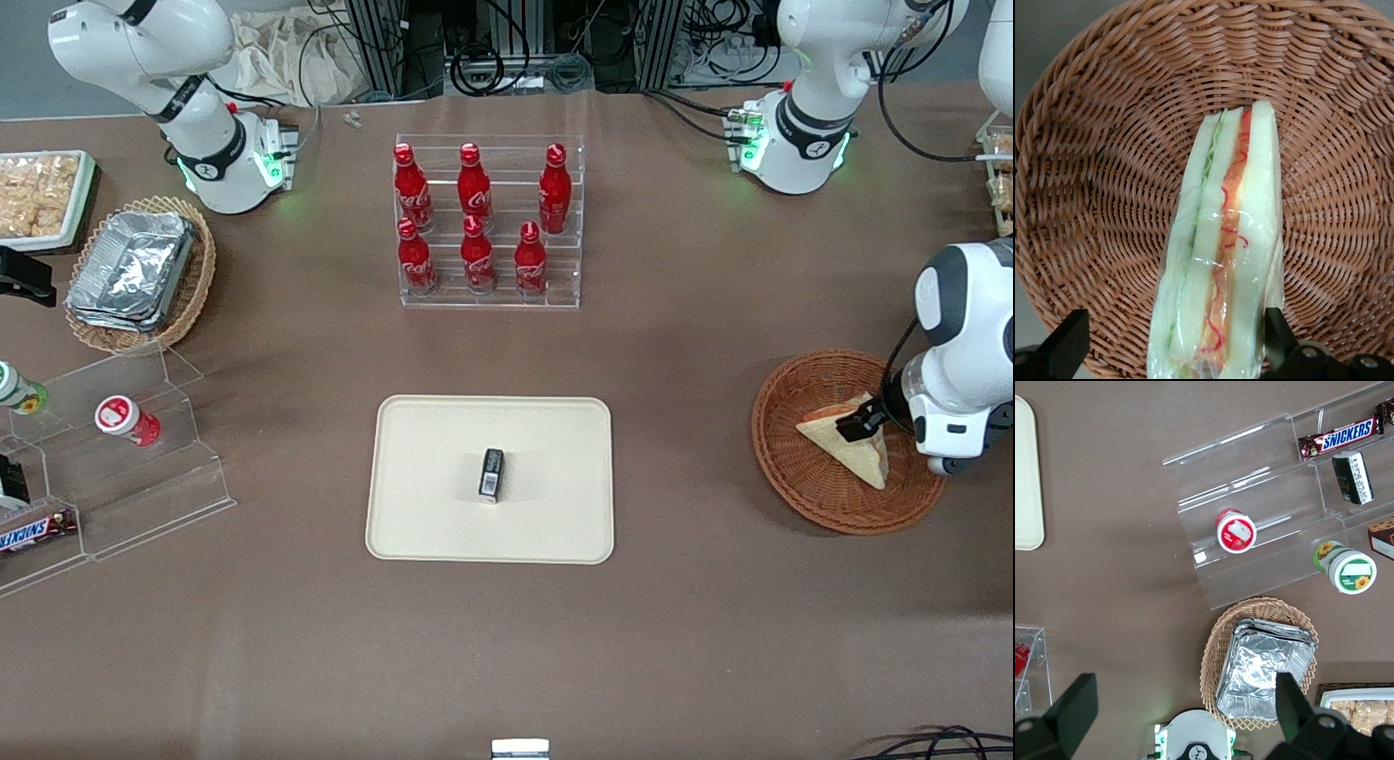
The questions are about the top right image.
Distance of the basket at (1083, 181) from the lens, in millimeters? No need to be exact. Tell me briefly. -> The depth is 231 millimetres.
Give an estimate of the distance between the spot at (1157, 149) and the basket at (1083, 181). Measure in millimeters. No need to be exact. Tell me briefly. -> 60 millimetres or so.
If you measured from the camera, how much farther would the spot at (1171, 149) be than the spot at (1151, 353), in millimeters? No need to be exact. Tell me briefly. -> The spot at (1171, 149) is farther by 75 millimetres.
Is the spot at (1280, 230) at a shallower depth than the spot at (1050, 165)? Write 1 for yes and 0 for no. -> 1
How far back from the lens is the spot at (1363, 226), in millimeters? No need to be exact. Tell me briefly. -> The depth is 217 millimetres.
Estimate the camera's range to the spot at (1121, 19). Measure in millimeters. No need to be exact. Tell me briefly. -> 162 millimetres.
